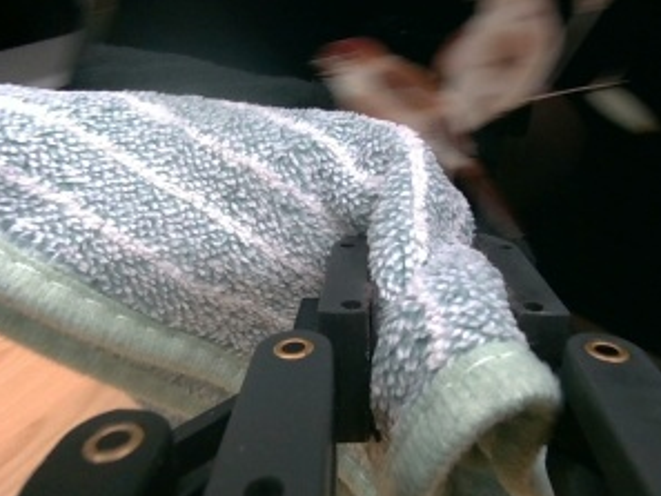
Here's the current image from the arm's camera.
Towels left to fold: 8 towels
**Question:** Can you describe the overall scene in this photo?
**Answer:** A black robotic gripper is holding a fluffy blue-grey cloth with pale stripes and a green edge. Part of a light wooden surface shows at the lower left. The background is mostly dark, with some blurry reddish and pale shapes near the top right.

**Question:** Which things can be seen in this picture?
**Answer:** There is a striped cloth, a black gripper, a wooden surface and some blurry shapes in a dark background.

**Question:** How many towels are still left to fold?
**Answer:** 8 towels.

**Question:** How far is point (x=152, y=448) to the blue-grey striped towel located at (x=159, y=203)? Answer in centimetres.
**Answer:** About 5.7 centimeters.

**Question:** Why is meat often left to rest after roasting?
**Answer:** Resting helps the meat keep its juices when it is sliced.

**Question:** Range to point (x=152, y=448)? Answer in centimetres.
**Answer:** About 5.9 centimeters from the camera.

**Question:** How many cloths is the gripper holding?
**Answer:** The gripper is holding one cloth.

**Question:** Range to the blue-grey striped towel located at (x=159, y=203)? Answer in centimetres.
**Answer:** I'd say 10.3 centimeters.

